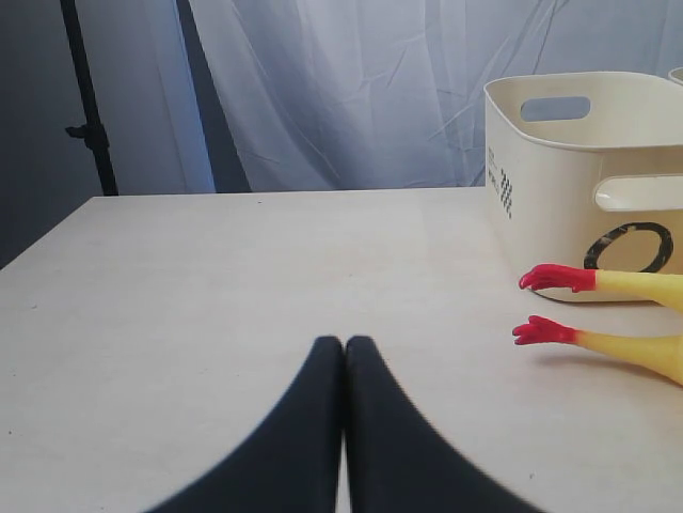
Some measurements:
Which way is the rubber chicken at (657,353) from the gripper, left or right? right
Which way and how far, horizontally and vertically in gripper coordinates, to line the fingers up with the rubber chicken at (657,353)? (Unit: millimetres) 208 mm to the right, 125 mm down
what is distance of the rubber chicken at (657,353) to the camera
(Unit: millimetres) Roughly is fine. 350 mm
